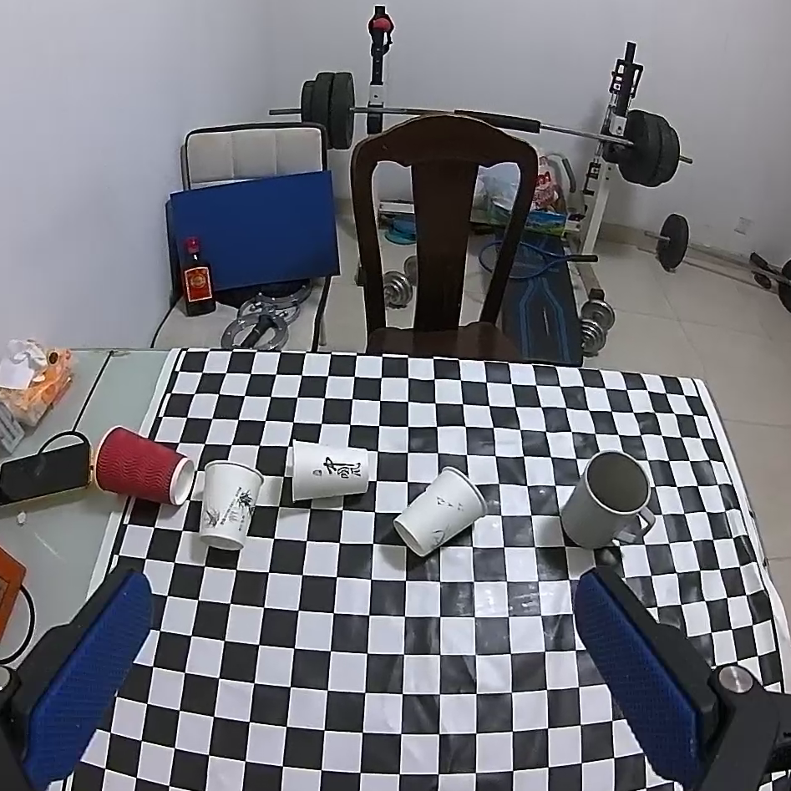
> Check whether the width of the white paper cup seen at (451, 503) is under 10 cm.
Yep
> longest dimension the white paper cup seen at (451, 503)
Somewhere around 9.5 cm.
> What distance is the checkered cloth seen at (336, 702) from the camera at?
Estimated at 45.6 cm.
